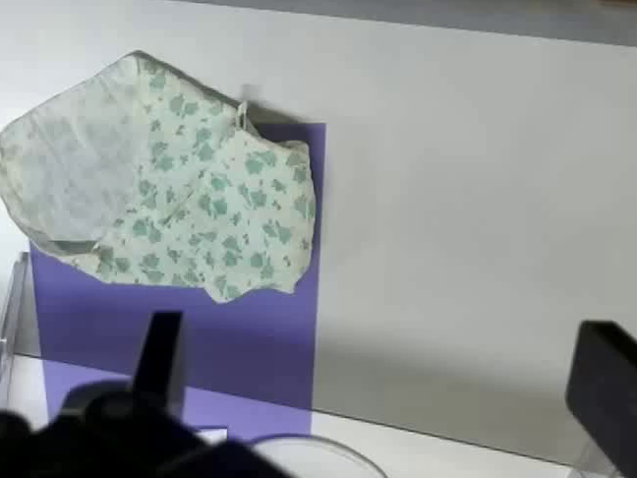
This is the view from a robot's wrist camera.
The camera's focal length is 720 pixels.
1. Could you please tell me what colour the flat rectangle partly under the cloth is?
The flat rectangle is purple.
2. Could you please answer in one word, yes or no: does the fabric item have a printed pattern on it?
Yes
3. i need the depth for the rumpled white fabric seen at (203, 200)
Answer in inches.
24.0 in
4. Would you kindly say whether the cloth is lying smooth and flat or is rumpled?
Rumpled
